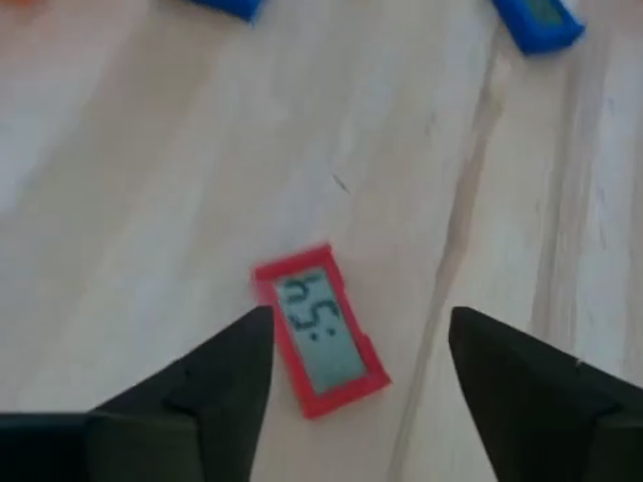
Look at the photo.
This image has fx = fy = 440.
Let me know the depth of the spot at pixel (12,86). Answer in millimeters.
204

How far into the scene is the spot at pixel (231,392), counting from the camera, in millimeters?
72

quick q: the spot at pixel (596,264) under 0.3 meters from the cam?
yes

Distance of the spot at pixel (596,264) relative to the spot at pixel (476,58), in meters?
0.133

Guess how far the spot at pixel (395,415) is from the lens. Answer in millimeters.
175

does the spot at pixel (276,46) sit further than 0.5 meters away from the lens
no

